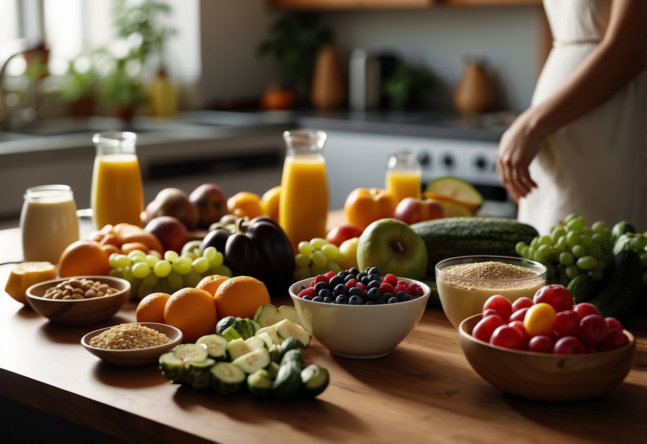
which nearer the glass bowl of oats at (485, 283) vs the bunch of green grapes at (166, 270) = glass bowl of oats
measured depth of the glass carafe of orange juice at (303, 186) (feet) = 6.3
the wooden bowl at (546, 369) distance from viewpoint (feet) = 4.0
